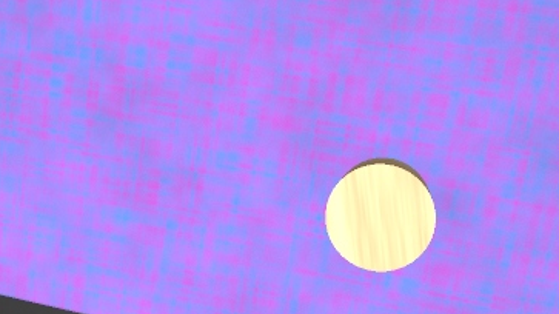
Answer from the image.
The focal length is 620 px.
Between point (268, 46) and the cylinder seen at (381, 214), the object deeper in the scene is point (268, 46).
Between point (16, 171) and point (411, 39), the object deeper in the scene is point (16, 171).
The depth of point (234, 110) is 358 mm.
The distance separating point (131, 94) and point (16, 171) is roughly 90 mm.
